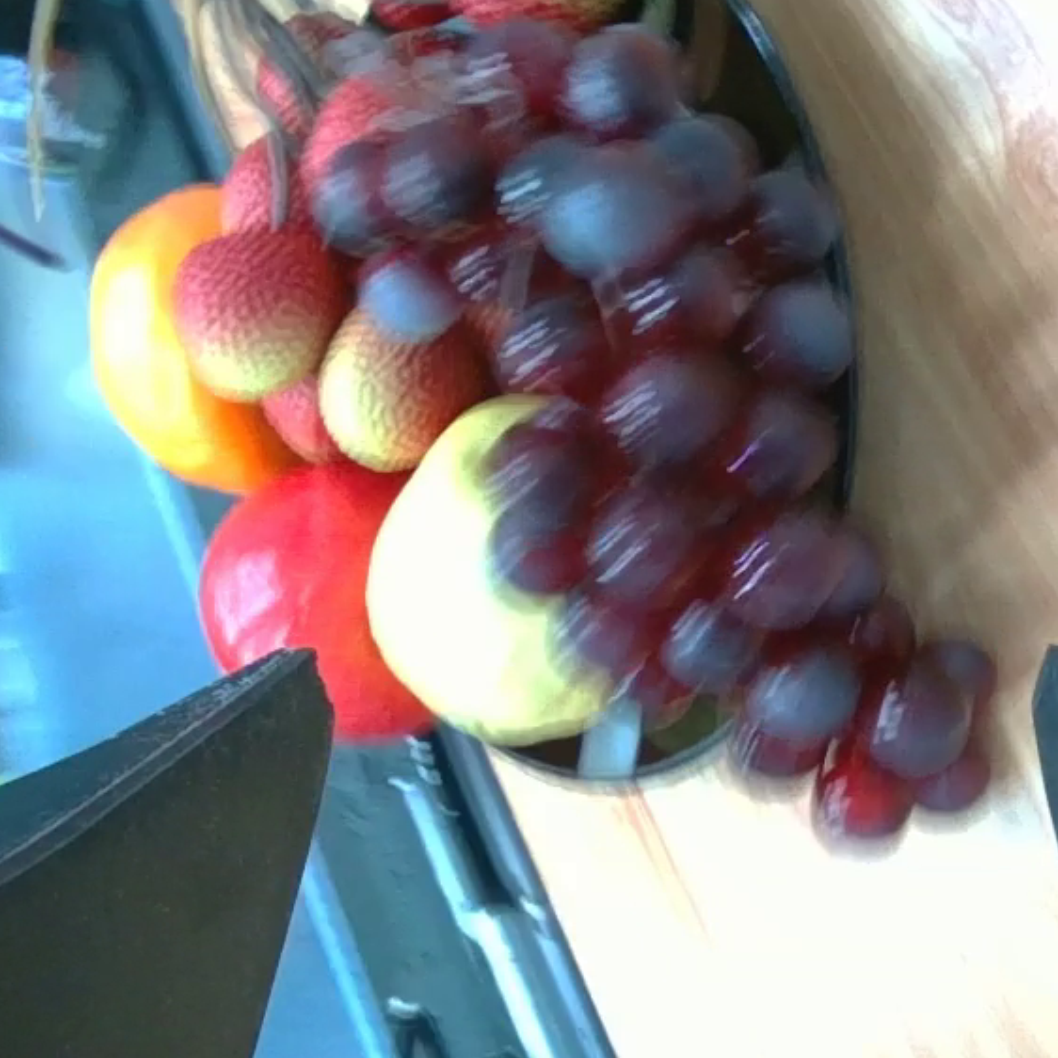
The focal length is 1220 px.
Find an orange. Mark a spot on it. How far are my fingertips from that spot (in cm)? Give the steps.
Where the fingertips would meet: pixel (675, 682), depth: about 14.9 cm
Orange: pixel (208, 439), depth: about 31.7 cm
Forward = object depth - fingertip depth = 31.7 - 14.9 = 16.8 cm
Right of the fingertips: about -12.3 cm
Down from the fingertips: about -4.4 cm
Straight-line distance = sqrt(forward^2 + right^2 + down^2) = sqrt(16.8^2 + (-12.3)^2 + (-4.4)^2) = 21.3 cm
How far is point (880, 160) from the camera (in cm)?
26.0
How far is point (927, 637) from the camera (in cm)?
26.9
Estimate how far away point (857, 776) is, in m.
0.250
